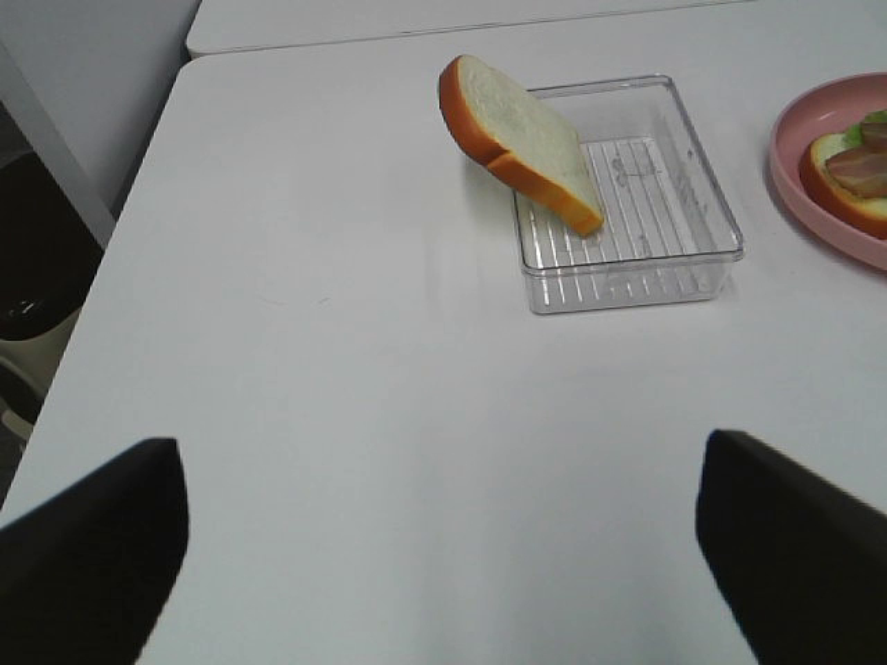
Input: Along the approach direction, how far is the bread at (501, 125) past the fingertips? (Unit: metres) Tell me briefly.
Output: Looks like 0.352 meters.
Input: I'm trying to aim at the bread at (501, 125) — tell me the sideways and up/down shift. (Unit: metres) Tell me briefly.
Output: Roughly 0.044 meters to the right and 0.022 meters up.
